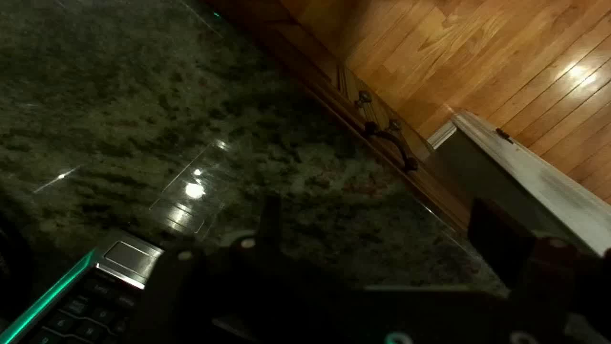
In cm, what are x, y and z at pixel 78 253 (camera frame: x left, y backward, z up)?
(29.0, -44.1, -10.2)

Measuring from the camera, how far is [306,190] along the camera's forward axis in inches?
15.39

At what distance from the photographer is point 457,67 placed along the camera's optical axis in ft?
3.466

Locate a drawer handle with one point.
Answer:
(391, 144)

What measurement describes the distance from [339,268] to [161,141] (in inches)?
10.04

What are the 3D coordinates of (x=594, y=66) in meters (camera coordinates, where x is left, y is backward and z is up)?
(-0.830, -1.017, 0.309)

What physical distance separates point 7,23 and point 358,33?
867 millimetres

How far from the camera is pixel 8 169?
39.3 centimetres

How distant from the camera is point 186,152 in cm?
37.5

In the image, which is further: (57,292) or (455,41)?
(455,41)

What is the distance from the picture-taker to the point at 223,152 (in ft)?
1.227

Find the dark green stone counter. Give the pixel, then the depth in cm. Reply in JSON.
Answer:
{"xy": [134, 114], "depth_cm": 35.7}

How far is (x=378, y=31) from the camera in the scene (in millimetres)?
1024

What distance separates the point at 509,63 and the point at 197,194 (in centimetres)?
102.4

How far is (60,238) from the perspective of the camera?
0.432 meters

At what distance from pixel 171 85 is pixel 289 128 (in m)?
0.123

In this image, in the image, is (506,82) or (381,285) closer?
(381,285)

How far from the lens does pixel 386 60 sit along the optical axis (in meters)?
1.063

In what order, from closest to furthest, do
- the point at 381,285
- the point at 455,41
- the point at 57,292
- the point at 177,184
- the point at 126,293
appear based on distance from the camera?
the point at 57,292, the point at 126,293, the point at 177,184, the point at 381,285, the point at 455,41
